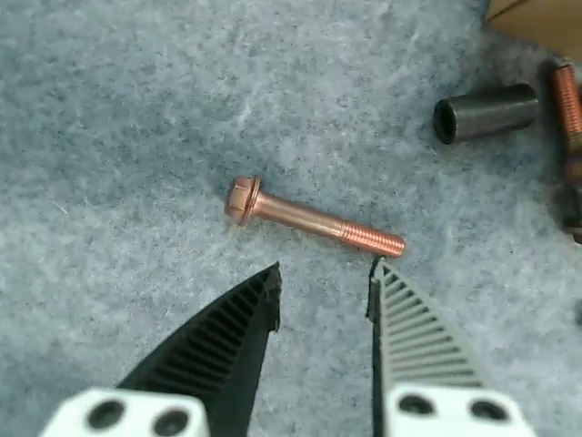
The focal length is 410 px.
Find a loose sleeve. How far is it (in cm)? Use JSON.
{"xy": [487, 111], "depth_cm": 15.9}
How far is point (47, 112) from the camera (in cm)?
15.6
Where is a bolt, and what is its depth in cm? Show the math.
Pixel: (309, 215)
Opposite edges: (228, 195), (383, 231)
Size in pixels = √((383 − 228)² + (231 − 195)²) = 159 px
Real size ≈ 6.5 cm
Depth = focal length × real size / size in pixels = 410 × 6.5 / 159 = 16.8 cm
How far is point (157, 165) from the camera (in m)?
0.161
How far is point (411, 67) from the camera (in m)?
0.168
